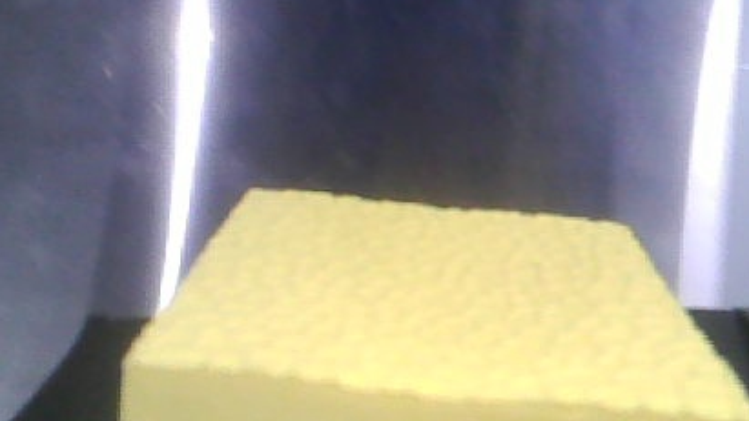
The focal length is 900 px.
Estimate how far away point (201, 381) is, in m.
0.072
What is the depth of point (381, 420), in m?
0.072
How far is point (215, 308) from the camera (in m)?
0.081
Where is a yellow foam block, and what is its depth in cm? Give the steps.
Location: (389, 398)
Edges: (124, 394), (744, 394)
Span in pixels = 744 - 124 = 620 px
Real span ≈ 5.1 cm
Depth = focal length × real span / span in pixels = 900 × 5.1 / 620 = 7.4 cm
